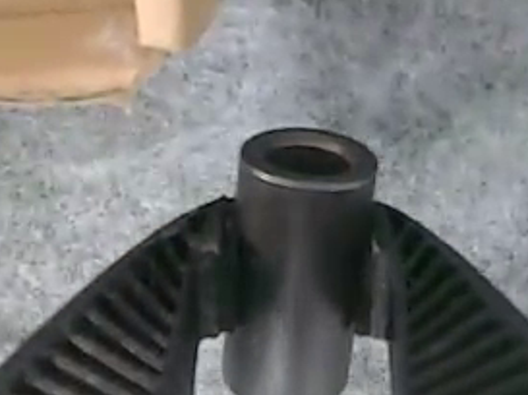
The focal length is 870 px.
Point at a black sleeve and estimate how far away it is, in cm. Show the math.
Location: (296, 312)
Edge pixels: (244, 268), (373, 272)
Size in the image = √((373 - 244)² + (272 - 268)²) = 129 px
Real size ≈ 1.8 cm
Distance from the camera = focal length · real size / size in the image = 870 · 1.8 / 129 = 12.1 cm
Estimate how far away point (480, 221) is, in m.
0.151
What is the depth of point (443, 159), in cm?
15.0
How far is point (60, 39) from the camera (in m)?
0.127
